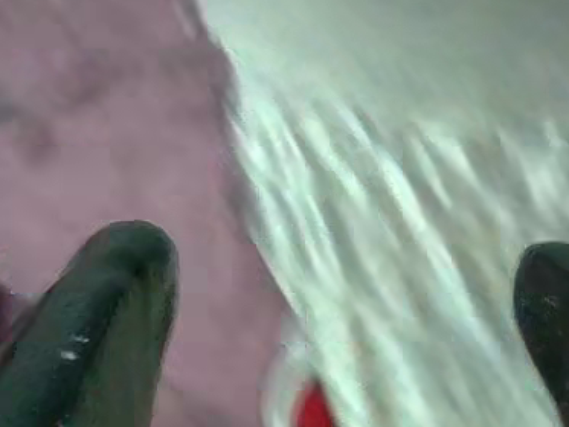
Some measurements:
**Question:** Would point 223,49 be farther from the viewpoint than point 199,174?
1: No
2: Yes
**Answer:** 2

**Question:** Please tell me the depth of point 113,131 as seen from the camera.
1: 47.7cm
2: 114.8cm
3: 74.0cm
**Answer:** 1

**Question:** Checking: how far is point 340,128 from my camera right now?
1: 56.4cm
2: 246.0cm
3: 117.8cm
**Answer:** 1

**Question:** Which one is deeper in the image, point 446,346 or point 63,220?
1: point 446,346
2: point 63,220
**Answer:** 2

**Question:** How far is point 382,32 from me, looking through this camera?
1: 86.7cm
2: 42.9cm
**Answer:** 1

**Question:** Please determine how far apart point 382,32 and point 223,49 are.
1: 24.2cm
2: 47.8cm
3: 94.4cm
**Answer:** 1

